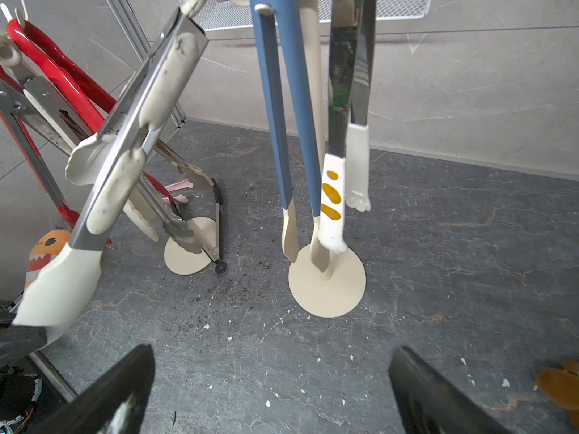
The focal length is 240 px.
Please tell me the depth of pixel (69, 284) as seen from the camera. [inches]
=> 5
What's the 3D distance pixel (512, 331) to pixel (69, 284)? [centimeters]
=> 52
